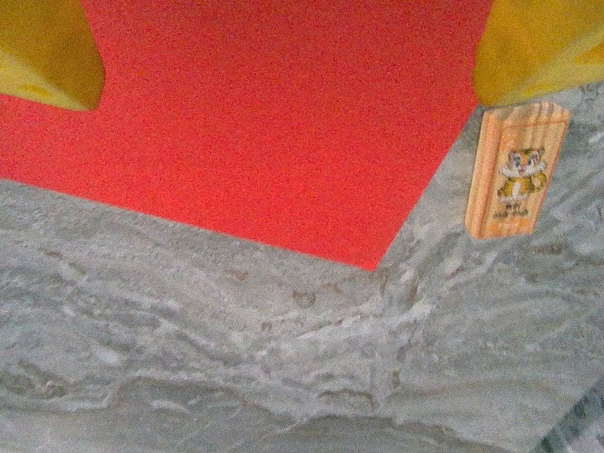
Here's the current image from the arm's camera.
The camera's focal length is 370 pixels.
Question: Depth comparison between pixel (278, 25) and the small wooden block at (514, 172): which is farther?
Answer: The small wooden block at (514, 172), by depth.

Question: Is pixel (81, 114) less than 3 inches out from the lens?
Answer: no

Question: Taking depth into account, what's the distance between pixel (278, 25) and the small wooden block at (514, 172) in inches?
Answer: It comes to 4.6 inches.

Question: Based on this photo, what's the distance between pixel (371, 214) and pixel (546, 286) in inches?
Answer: That's roughly 5.1 inches.

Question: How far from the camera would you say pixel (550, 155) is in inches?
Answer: The camera is 6.2 inches from pixel (550, 155).

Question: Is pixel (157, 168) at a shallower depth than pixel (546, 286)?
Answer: yes

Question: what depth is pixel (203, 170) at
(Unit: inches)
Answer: I'd say 6.6 inches.

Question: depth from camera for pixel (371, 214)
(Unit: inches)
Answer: Depth: 7.3 inches.

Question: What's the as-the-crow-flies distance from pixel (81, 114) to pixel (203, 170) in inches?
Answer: Around 2.1 inches, point to point.

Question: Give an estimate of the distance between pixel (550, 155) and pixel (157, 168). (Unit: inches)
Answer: I'd say 6.8 inches.

